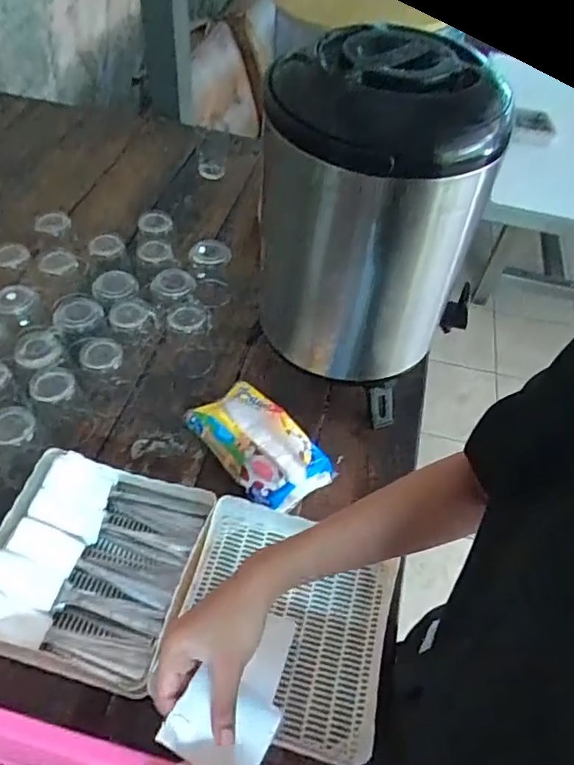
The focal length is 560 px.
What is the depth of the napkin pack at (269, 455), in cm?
72.8
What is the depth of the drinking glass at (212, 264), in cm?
91.0
